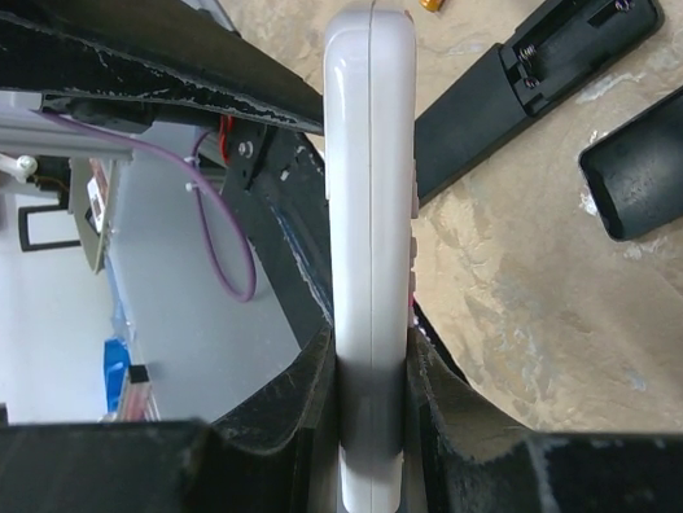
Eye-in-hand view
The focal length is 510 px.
Q: The surface at (x=495, y=115) and the loose black cover plate at (x=679, y=150): which is further from the camera?
A: Checking the surface at (x=495, y=115) against the loose black cover plate at (x=679, y=150), the farther from the camera turns out to be the surface at (x=495, y=115).
Q: Which has the larger depth value, the surface at (x=283, y=180) or the remote at (x=368, y=201)?
A: Comparing the remote at (x=368, y=201) and the surface at (x=283, y=180), the more distant object is the surface at (x=283, y=180).
Q: What's the distance from my viewpoint to the surface at (x=88, y=21)? Give it in centimetres.
A: In this image, the depth of the surface at (x=88, y=21) is roughly 10 centimeters.
Q: What is the distance between the camera and the surface at (x=674, y=197)? Give it in centimetres.
A: The distance between the lens and the surface at (x=674, y=197) is 16 centimeters.
Q: Let me know how far beyond the surface at (x=266, y=60) the surface at (x=490, y=206) sits along the viewing direction. Give it in centimetres.
A: The distance from the camera to the surface at (x=490, y=206) exceeds that to the surface at (x=266, y=60) by 10 centimeters.
